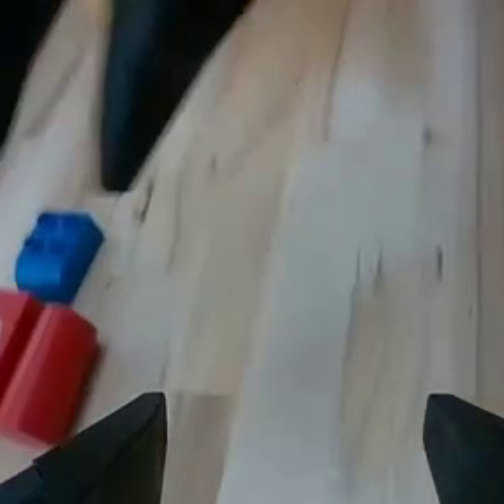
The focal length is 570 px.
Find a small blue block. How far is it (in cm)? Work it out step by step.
Pixel: (57, 252)
Edges: (25, 238), (88, 269)
Size in pixels = √((88 − 25)² + (269 − 238)²) = 70 px
Physical size ≈ 3.7 cm
Distance from the camera = focal length × physical size ÷ size in pixels = 570 × 3.7 ÷ 70 = 30.1 cm
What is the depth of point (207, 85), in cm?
36.5
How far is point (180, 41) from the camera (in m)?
0.14
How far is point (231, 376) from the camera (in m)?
0.26
